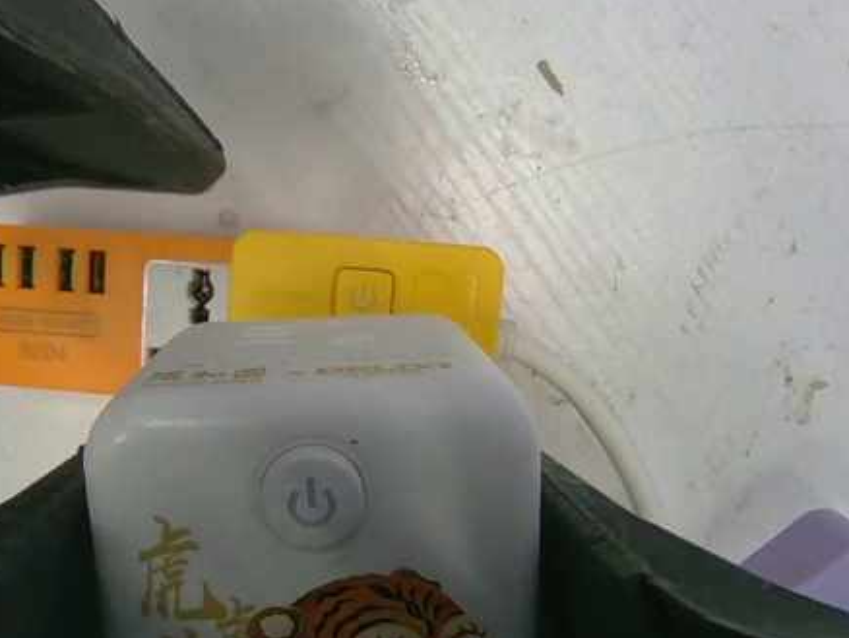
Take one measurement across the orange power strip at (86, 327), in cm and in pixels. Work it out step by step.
Real span ≈ 4.7 cm
Endpoints: (83, 390), (92, 231)
Span in the image = √((92 - 83)² + (390 - 231)²) = 159 px
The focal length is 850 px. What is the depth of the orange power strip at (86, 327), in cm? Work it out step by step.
Distance = focal length · real span / span in the image = 850 · 4.7 / 159 = 25.1 cm
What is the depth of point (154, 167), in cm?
15.3
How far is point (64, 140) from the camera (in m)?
0.142
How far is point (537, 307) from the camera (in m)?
0.266
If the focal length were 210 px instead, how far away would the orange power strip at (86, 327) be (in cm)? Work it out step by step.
Distance = focal length · real span / span in the image = 210 · 4.7 / 159 = 6.2 cm
